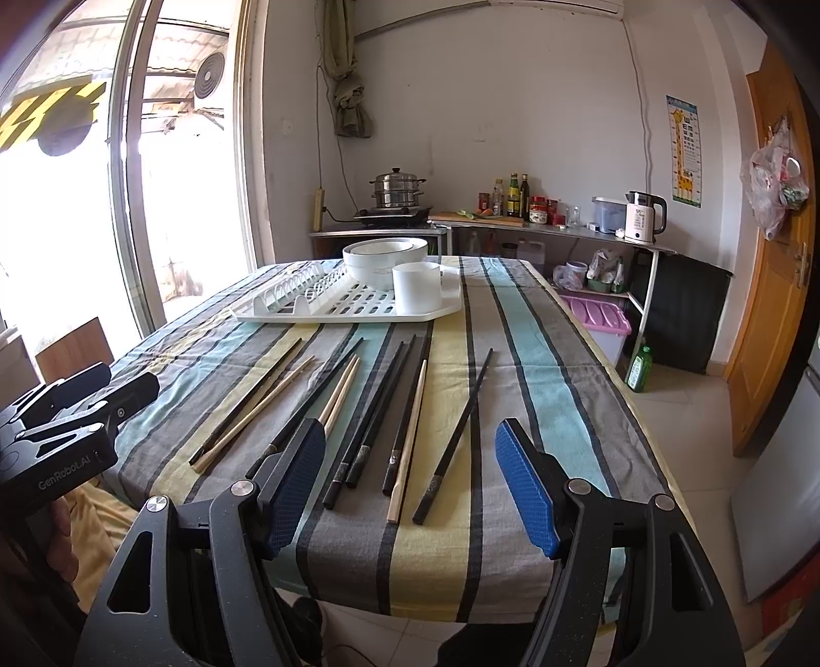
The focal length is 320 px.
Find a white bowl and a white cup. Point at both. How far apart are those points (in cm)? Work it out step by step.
White bowl: at (368, 260), depth: about 50.4 cm
White cup: at (416, 281), depth: about 41.9 cm
Gap across the image: about 9.3 cm
Depth gap = 50.4 - 41.9 = 8.5 cm
Total distance = sqrt(gap across the image^2 + depth gap^2) = sqrt(9.3^2 + 8.5^2) = 12.6 cm
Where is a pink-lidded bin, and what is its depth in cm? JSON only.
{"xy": [602, 318], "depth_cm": 133.6}
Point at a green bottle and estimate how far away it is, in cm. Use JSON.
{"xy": [639, 371], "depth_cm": 125.5}
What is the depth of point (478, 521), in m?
0.172
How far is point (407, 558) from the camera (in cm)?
15.3
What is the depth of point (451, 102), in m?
1.441
